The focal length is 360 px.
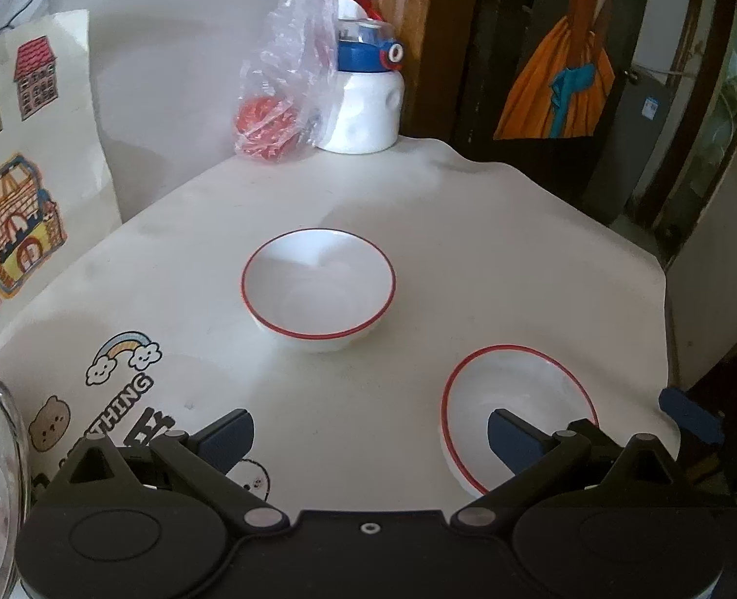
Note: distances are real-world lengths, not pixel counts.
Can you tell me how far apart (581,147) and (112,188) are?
1292mm

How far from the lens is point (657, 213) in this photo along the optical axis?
170.4cm

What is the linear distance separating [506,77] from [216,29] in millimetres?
578

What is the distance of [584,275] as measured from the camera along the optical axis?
0.298 m

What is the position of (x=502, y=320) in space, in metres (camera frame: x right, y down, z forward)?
(0.096, 0.014, 0.251)

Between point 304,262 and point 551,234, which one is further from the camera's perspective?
point 551,234

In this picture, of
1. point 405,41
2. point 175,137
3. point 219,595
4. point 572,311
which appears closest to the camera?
point 219,595

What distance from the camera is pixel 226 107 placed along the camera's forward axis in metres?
0.351

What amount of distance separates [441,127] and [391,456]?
1.922 ft

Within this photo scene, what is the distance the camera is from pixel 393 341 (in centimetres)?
23.1

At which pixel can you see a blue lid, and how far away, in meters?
[360, 57], 0.321 meters

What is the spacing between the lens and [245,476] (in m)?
0.164

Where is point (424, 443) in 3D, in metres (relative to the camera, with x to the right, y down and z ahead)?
(0.031, 0.078, 0.186)

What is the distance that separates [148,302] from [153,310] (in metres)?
0.012

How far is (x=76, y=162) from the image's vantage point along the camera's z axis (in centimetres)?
22.3

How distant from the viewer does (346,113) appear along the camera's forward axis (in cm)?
36.1

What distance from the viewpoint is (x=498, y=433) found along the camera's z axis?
120mm
